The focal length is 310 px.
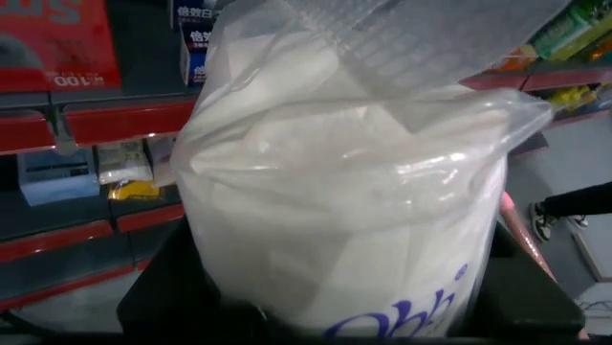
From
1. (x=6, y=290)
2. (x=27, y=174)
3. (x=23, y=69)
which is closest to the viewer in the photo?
(x=23, y=69)

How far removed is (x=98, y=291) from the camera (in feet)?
3.147

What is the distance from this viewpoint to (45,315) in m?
0.900

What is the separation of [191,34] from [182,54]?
2.8 cm

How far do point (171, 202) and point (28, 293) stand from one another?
50.6cm

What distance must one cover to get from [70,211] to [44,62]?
47.0cm

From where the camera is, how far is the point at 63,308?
92.0cm

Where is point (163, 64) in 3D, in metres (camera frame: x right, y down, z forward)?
(-0.171, -0.127, 0.366)

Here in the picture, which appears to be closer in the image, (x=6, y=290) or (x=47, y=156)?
(x=47, y=156)

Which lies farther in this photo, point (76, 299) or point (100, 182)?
point (76, 299)

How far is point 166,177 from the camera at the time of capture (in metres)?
0.689

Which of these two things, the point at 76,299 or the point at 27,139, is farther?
the point at 76,299

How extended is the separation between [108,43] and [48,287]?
87.6cm

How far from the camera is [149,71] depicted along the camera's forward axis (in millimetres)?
355

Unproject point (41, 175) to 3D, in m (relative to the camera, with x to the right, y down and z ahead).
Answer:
(-0.514, 0.006, 0.591)

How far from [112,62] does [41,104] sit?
79 millimetres

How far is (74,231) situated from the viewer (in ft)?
2.058

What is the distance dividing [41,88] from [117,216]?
1.414ft

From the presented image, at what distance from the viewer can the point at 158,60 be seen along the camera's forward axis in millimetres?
366

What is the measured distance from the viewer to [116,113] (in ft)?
1.072

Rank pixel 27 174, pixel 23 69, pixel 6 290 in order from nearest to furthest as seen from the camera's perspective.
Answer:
pixel 23 69 → pixel 27 174 → pixel 6 290

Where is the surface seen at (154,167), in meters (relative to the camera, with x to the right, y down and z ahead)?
(-0.347, -0.012, 0.698)

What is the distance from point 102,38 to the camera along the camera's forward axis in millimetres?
270
